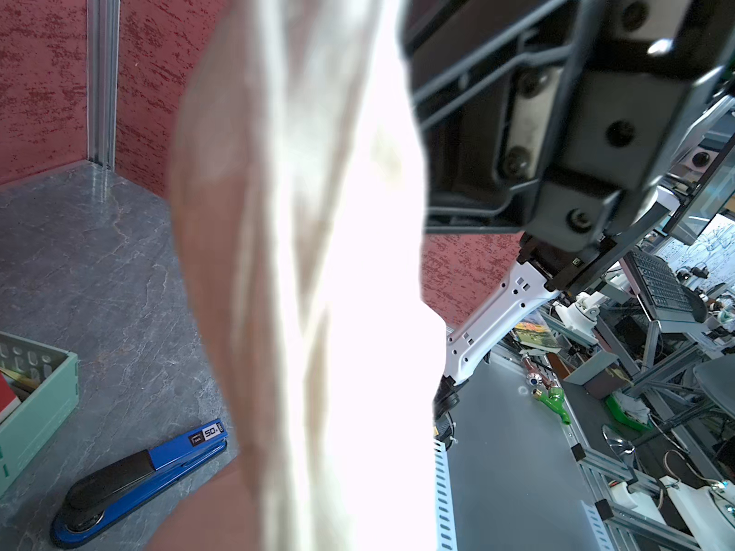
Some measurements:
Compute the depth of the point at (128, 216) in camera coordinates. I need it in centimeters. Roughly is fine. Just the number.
60

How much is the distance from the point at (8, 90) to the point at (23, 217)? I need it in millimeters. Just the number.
186

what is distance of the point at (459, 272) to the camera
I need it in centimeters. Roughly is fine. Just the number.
78

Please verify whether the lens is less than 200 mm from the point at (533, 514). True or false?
False

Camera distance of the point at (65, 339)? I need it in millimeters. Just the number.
406

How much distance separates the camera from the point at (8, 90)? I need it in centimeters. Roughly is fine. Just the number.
49

